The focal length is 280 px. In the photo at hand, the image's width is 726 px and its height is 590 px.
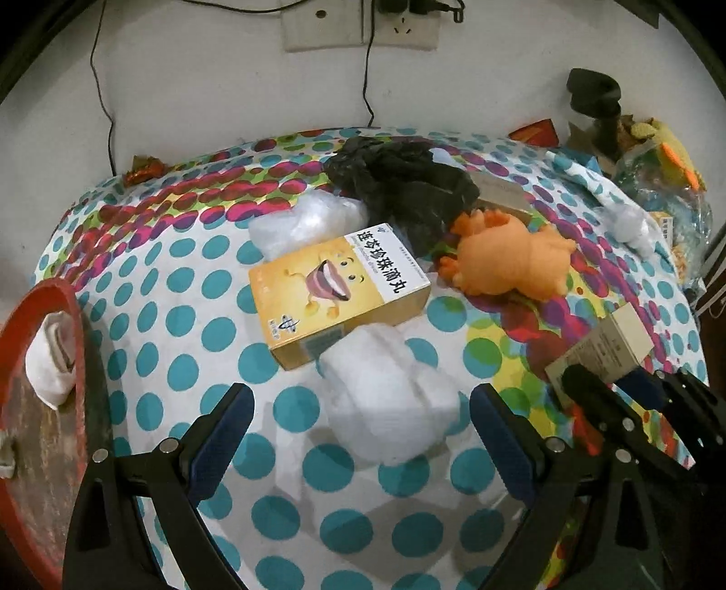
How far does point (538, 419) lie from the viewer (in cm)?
12.5

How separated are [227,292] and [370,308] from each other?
10.3 centimetres

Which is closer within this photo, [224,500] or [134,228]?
[224,500]

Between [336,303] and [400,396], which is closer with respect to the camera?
[400,396]

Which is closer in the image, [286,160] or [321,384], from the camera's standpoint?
[321,384]

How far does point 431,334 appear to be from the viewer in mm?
155

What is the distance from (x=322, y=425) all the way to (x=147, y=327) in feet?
0.469

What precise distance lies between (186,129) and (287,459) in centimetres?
38.2

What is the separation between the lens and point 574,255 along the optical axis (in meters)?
0.190

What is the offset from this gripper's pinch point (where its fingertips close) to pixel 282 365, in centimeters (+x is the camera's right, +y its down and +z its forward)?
(-4.0, -0.5, 0.7)

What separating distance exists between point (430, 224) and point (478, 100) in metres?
0.273

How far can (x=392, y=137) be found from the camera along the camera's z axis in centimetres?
28.5

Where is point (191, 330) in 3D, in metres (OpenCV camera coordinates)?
(-0.110, 0.014, 0.156)

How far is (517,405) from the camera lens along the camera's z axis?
0.131m

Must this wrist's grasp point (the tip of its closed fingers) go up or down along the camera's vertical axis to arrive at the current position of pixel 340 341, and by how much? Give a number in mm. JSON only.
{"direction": "up", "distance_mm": 21}

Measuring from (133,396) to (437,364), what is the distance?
192mm

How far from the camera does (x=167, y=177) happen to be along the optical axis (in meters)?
0.266

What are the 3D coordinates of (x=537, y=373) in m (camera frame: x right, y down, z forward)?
(0.104, 0.039, 0.140)

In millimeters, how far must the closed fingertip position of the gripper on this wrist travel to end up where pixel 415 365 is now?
36

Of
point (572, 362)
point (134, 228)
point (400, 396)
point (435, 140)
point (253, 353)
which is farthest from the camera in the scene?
point (435, 140)

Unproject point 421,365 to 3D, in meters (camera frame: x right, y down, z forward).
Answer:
(0.023, 0.022, 0.105)

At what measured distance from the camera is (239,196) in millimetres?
228

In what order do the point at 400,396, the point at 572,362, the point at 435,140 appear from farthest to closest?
1. the point at 435,140
2. the point at 572,362
3. the point at 400,396

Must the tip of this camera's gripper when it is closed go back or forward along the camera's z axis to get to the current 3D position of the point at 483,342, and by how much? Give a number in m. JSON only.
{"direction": "forward", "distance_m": 0.021}

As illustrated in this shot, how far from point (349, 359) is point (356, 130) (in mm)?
303

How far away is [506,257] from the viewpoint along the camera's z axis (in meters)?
0.134

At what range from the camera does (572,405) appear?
12.5cm
